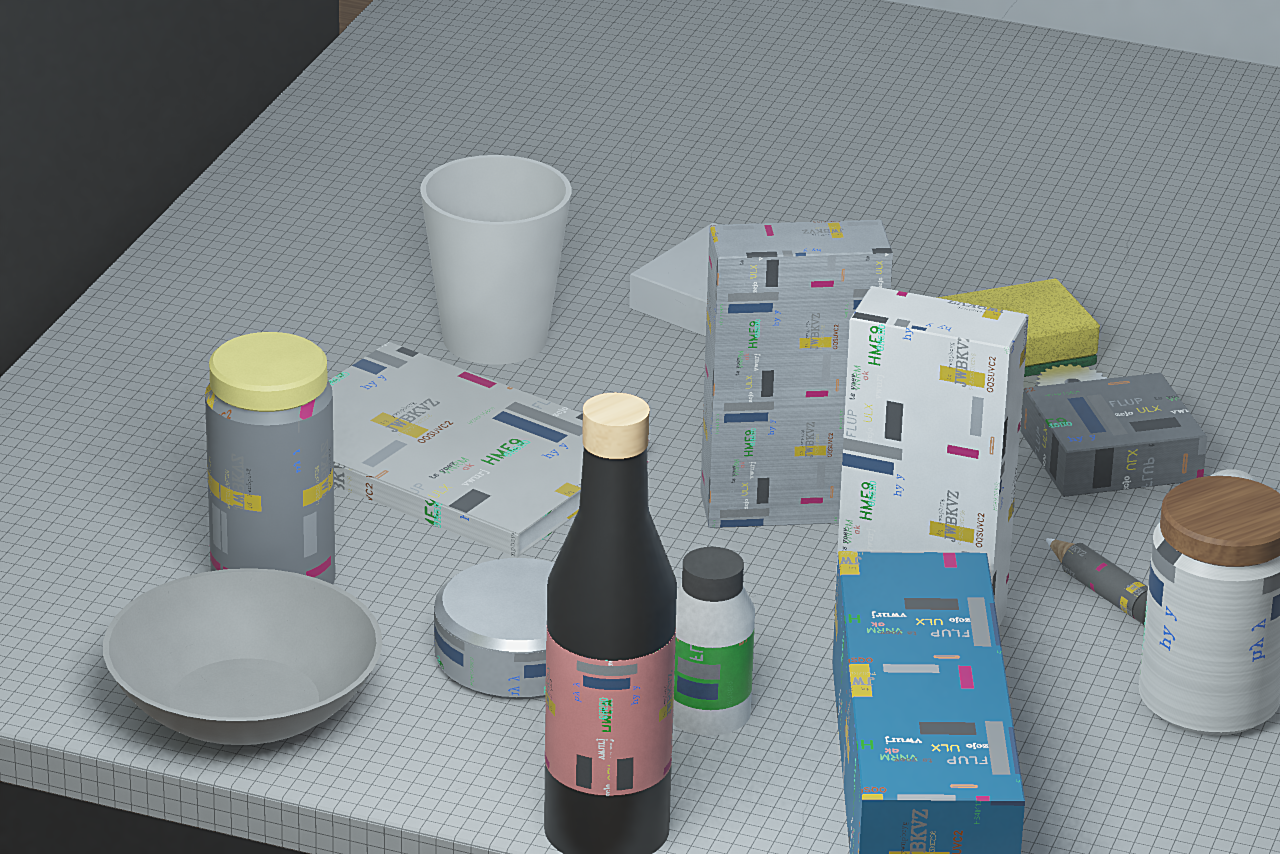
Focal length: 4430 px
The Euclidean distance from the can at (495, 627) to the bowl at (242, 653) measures 0.13 m.
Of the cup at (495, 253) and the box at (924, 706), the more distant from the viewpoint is the cup.
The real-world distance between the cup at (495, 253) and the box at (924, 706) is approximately 0.48 m.
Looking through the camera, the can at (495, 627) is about 2.20 m away.
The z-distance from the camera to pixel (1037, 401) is 2.42 m.
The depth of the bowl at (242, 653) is 2.23 m.
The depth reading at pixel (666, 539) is 2.34 m.
